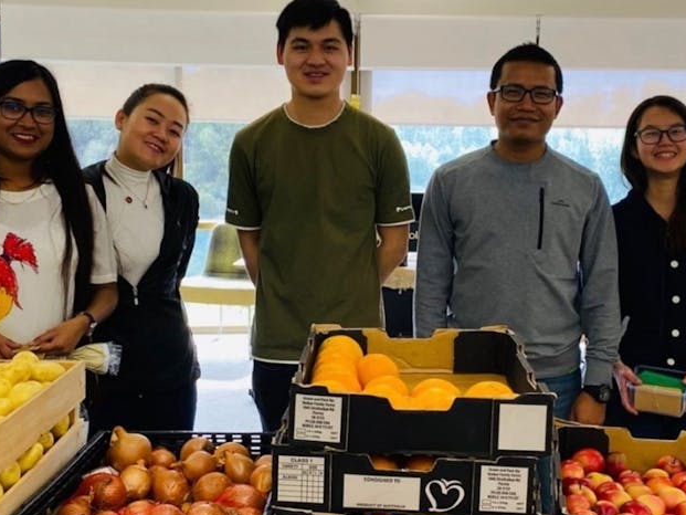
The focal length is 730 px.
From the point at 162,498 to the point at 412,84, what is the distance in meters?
4.38

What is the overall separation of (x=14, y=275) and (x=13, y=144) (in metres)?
0.31

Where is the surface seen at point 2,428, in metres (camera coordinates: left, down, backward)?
(0.49, 0.25, -1.05)

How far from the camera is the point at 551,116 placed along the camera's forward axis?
71.5 inches

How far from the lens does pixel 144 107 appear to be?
198 cm

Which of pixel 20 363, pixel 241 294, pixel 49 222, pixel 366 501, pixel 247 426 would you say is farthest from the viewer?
pixel 241 294

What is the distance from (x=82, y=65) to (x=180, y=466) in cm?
442

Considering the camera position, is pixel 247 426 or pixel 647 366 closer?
pixel 647 366

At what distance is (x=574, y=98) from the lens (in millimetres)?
5255

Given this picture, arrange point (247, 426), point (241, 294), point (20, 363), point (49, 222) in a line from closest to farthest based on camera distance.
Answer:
point (20, 363)
point (49, 222)
point (247, 426)
point (241, 294)

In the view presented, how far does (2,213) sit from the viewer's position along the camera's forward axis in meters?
1.65

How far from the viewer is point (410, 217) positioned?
6.30ft

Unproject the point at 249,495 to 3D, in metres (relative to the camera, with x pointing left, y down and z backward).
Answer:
(0.16, 0.41, -1.24)

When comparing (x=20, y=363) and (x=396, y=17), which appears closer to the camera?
(x=20, y=363)

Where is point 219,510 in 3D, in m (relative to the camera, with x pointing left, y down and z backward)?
(0.20, 0.41, -1.19)

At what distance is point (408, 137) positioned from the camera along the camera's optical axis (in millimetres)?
5417

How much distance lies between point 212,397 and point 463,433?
3491 millimetres

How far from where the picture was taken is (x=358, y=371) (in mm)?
1198

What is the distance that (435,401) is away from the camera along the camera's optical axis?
1.02m

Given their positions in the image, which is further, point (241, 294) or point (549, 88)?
point (241, 294)

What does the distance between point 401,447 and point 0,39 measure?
4.73 m

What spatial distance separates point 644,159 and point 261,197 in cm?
102

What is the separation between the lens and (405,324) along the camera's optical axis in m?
3.87
